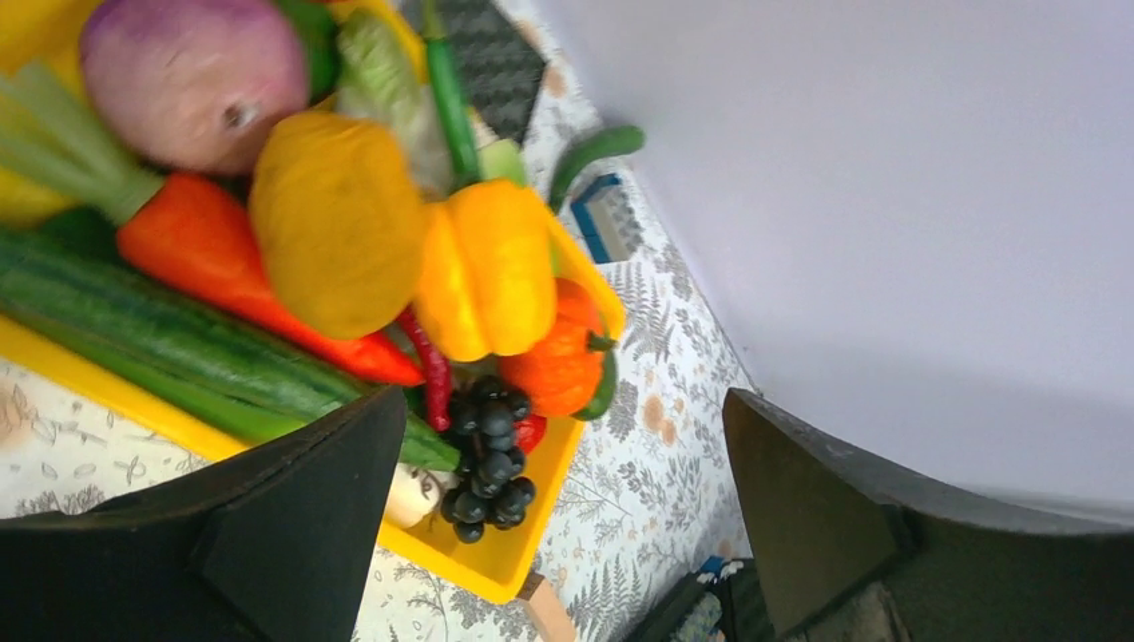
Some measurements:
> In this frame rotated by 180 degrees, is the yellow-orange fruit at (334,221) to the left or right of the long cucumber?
left
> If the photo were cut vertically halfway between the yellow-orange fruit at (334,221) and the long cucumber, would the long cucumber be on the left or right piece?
left
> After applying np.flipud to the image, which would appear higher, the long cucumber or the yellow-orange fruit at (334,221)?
the long cucumber
